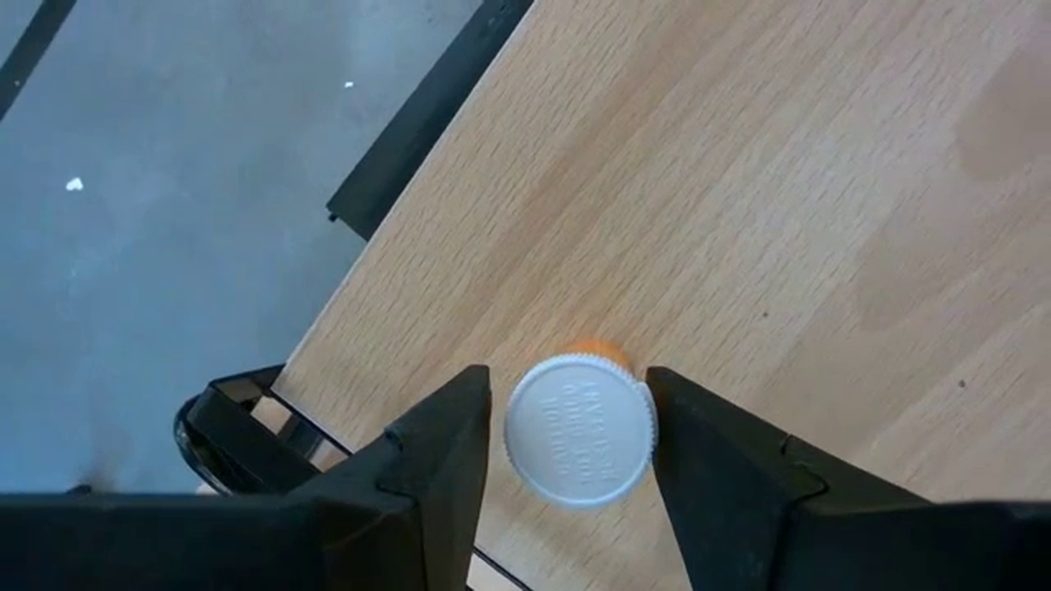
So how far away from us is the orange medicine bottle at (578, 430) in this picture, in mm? Approximately 85 mm.
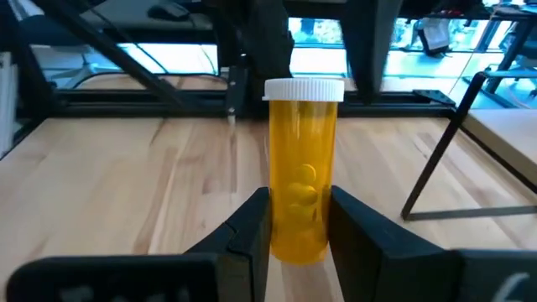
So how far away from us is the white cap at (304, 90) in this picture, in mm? Approximately 88 mm.
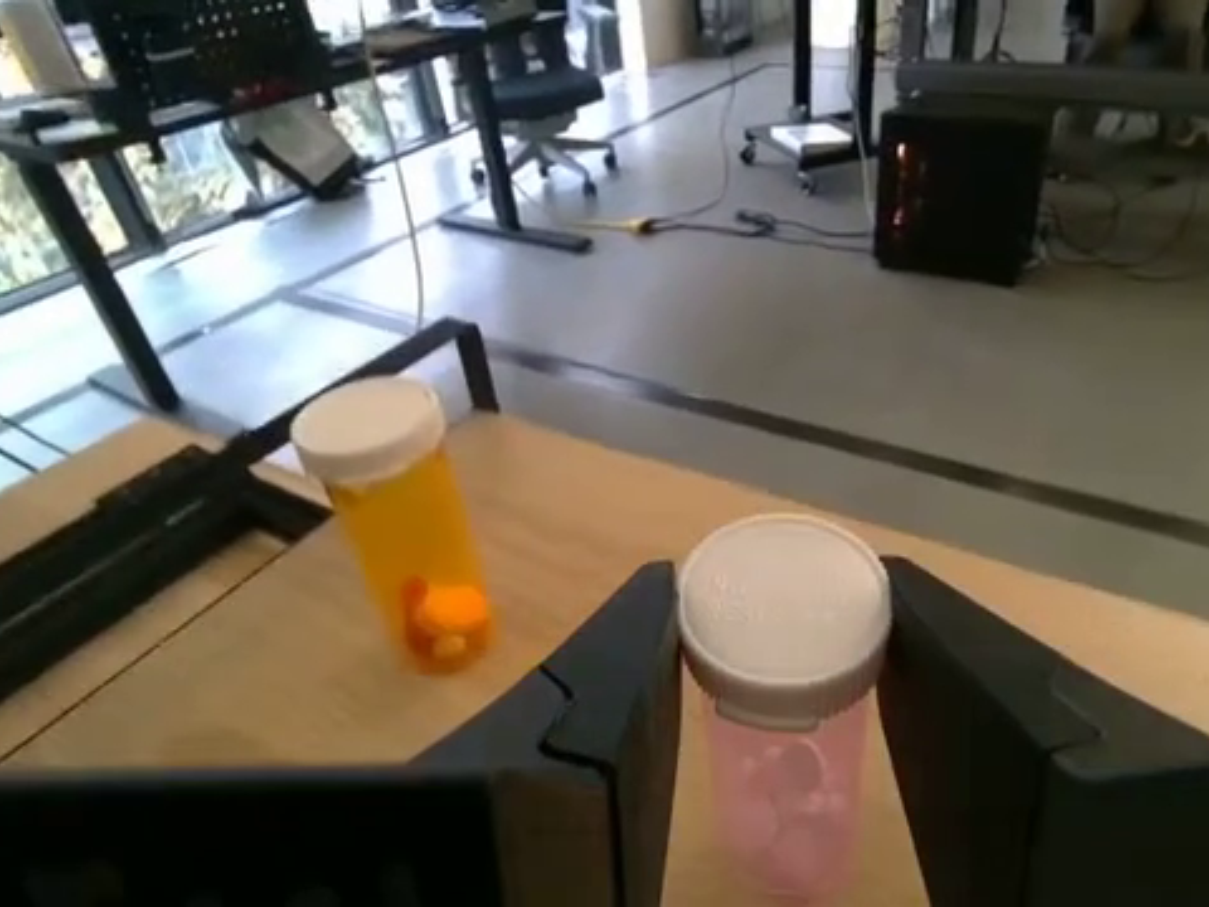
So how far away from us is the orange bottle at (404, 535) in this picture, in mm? Approximately 160 mm.
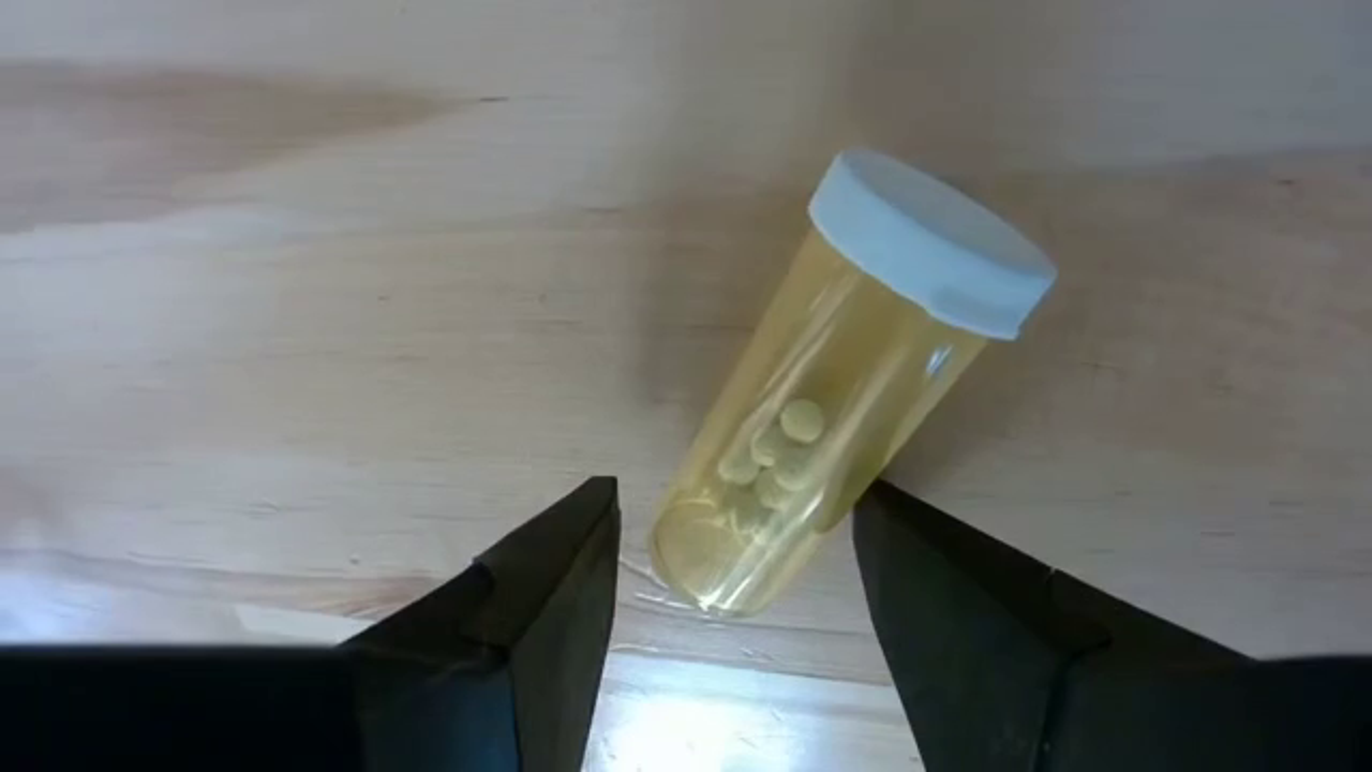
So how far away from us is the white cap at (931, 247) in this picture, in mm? Approximately 74 mm.
